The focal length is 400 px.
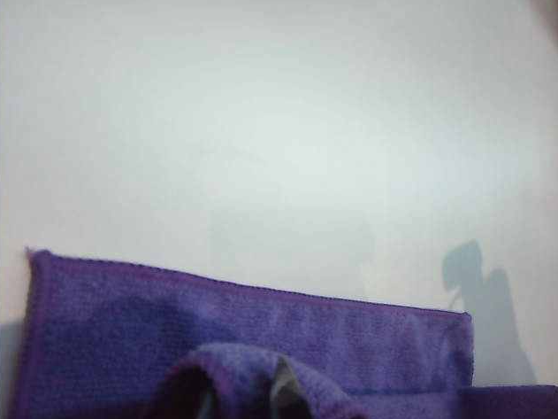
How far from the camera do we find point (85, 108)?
14.3cm

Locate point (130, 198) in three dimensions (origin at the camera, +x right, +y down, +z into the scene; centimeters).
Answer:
(-5.5, -0.4, 15.0)

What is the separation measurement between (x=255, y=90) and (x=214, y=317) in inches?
4.22

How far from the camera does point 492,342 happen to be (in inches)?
13.78

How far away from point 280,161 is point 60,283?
0.366ft

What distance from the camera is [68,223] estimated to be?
0.444 feet

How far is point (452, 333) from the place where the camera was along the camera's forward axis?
0.285 metres

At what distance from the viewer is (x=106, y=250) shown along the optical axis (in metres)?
0.143

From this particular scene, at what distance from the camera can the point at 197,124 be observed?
0.565ft

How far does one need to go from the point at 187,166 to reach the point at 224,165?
0.059 ft

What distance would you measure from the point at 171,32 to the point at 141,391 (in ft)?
0.460

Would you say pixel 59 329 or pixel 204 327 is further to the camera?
pixel 204 327

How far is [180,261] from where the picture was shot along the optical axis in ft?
0.527

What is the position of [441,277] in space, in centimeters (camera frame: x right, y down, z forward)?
(12.2, 5.1, 30.0)

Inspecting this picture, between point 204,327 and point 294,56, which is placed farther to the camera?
point 294,56

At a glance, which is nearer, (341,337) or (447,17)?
(341,337)

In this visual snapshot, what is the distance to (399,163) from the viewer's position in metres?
0.276

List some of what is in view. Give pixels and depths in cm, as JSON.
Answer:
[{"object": "hem", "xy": [260, 289], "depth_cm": 18.3}]
